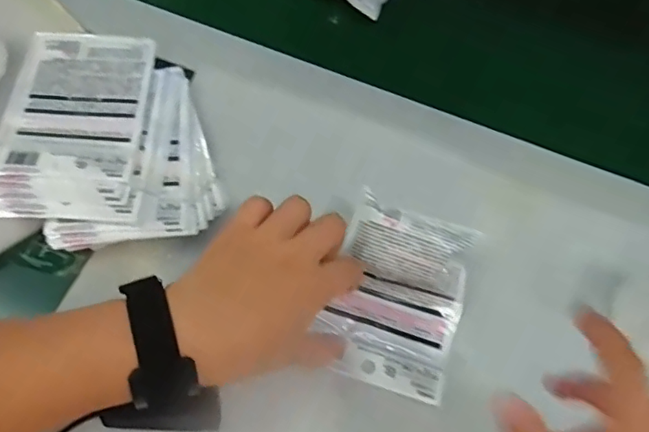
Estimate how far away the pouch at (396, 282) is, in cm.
37.0
